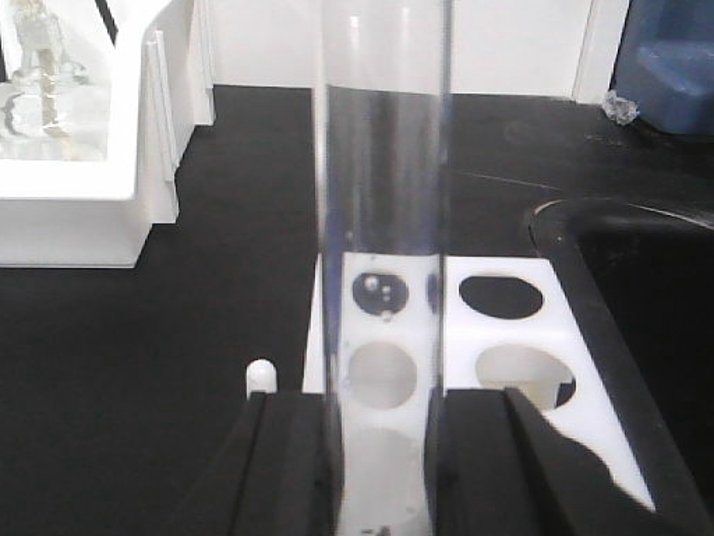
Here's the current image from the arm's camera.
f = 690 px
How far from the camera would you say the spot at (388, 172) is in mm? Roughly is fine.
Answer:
87 millimeters.
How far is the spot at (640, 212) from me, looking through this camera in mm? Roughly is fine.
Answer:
424 millimeters.
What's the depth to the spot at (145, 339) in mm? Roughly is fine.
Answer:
318 millimeters.
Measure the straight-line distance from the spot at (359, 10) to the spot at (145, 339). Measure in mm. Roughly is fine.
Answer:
260 millimeters.
